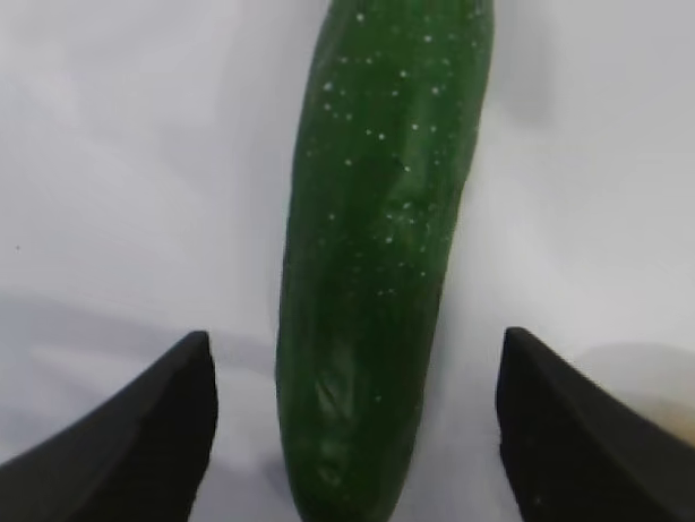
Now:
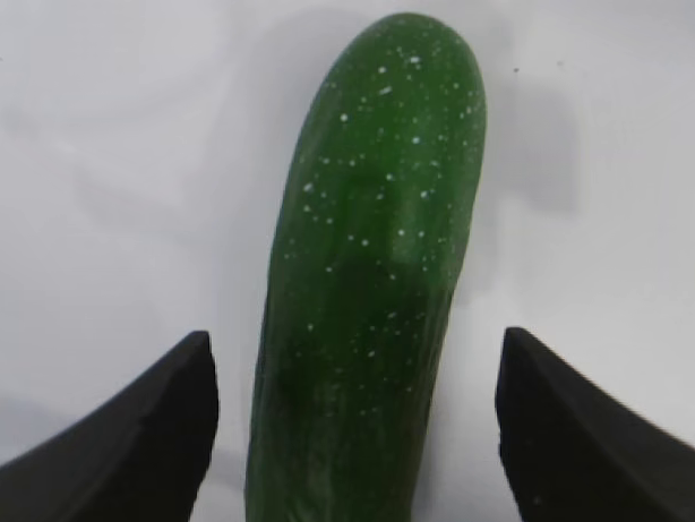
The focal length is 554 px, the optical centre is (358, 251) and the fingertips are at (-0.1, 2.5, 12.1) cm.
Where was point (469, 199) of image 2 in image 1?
[477, 100]
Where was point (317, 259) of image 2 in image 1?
[336, 155]
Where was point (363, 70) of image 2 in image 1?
out of view
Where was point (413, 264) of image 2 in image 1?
[426, 157]
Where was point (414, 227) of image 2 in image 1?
[427, 122]
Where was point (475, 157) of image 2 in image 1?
[484, 59]
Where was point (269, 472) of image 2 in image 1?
[298, 350]
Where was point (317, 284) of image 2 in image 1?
[337, 178]
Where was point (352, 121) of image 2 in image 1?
[368, 20]
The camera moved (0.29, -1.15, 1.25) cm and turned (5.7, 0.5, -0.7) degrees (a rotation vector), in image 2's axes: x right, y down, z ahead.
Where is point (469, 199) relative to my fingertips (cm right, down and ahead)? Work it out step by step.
Same point in image 1: (477, 100)
Lens distortion: small
Without the rotation = (477, 100) rotated by (-5.7, -0.5, 0.7) degrees = (471, 159)
Parallax in y = 159 - 199 = -40 px
Pixels from centre = 159 - 251 = -92 px
Depth = (focal length * move down - pixels from centre * move ahead) / parallax = (554 * (-1.15) - (-92) * 1.25) / (-40) = (-637.1 - (-115)) / (-40) = -522.1 / (-40) = 13.1 cm
Right of the camera = (x - centre x) * depth / focal length = (469 - 358) * 13.1 / 554 = 2.6 cm
Down from the camera = (y - centre y) * depth / focal length = (199 - 251) * 13.1 / 554 = -1.2 cm
Offset = (right, down, depth) - fingertips = (2.6, -1.2, 13.1) - (-0.1, 2.5, 12.1) = (2.7, -3.7, 1.0) cm
Between the fingers? no
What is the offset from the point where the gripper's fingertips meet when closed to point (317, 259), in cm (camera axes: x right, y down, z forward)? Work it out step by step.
Same point in image 1: (336, 155)
Lens distortion: small
Without the rotation = (336, 155) rotated by (-5.7, -0.5, 0.7) degrees = (332, 211)
Parallax in y = 211 - 259 = -48 px
Pixels from centre = 211 - 251 = -40 px
Depth = (focal length * move down - pixels from centre * move ahead) / parallax = (554 * (-1.15) - (-40) * 1.25) / (-48) = (-637.1 - (-50)) / (-48) = -587.1 / (-48) = 12.2 cm
Right of the camera = (x - centre x) * depth / focal length = (317 - 358) * 12.2 / 554 = -0.9 cm
Down from the camera = (y - centre y) * depth / focal length = (259 - 251) * 12.2 / 554 = 0.2 cm
Offset = (right, down, depth) - fingertips = (-0.9, 0.2, 12.2) - (-0.1, 2.5, 12.1) = (-0.8, -2.3, 0.1) cm
Between the fingers? no
